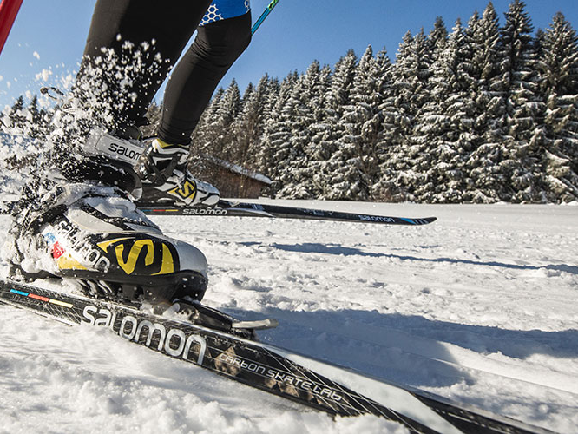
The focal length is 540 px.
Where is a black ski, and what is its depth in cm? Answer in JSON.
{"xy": [160, 208], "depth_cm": 149.9}
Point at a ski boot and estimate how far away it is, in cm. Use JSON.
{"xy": [106, 237], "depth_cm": 68.6}
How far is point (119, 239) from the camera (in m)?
0.680
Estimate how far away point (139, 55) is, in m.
0.753
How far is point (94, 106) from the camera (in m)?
0.797
